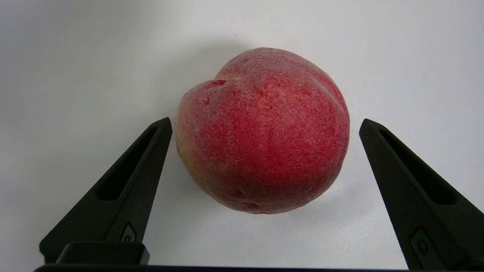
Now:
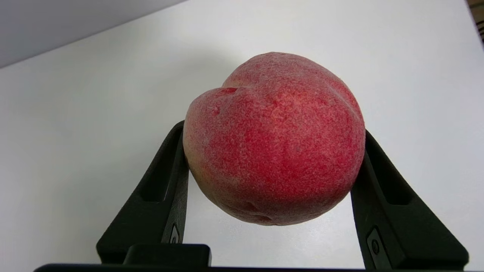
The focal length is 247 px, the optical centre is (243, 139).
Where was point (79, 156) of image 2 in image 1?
[20, 143]
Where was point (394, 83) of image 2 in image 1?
[438, 27]
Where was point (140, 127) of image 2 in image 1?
[99, 101]
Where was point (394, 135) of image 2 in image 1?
[434, 97]
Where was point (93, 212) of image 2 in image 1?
[49, 214]
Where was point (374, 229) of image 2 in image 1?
on the gripper
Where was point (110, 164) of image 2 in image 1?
[65, 151]
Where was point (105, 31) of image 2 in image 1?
out of view
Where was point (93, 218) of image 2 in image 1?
[51, 221]
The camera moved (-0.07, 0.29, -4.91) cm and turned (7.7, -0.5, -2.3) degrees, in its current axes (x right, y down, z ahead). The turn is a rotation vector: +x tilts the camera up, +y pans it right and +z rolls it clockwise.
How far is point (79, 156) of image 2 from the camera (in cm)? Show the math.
Match in image 1: (20, 143)
Lens distortion: small
With the camera's turn undone = (20, 143) rotated by (-7.7, 0.5, 2.3) degrees = (21, 167)
Parallax in x = 21 - 79 = -58 px
Pixels from centre = 21 - 243 = -222 px
Depth = (focal length * move right - pixels from centre * move ahead) / parallax = (247 * (-0.07) - (-222) * (-4.91)) / (-58) = (-17.29 - 1090.02) / (-58) = -1107.31 / (-58) = 19.1 cm
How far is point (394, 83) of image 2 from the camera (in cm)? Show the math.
Match in image 1: (438, 27)
Lens distortion: small
With the camera's turn undone = (438, 27) rotated by (-7.7, 0.5, 2.3) degrees = (436, 72)
Parallax in x = 436 - 394 = 42 px
Pixels from centre = 436 - 243 = 193 px
Depth = (focal length * move right - pixels from centre * move ahead) / parallax = (247 * (-0.07) - 193 * (-4.91)) / 42 = (-17.29 - (-947.63)) / 42 = 930.34 / 42 = 22.2 cm
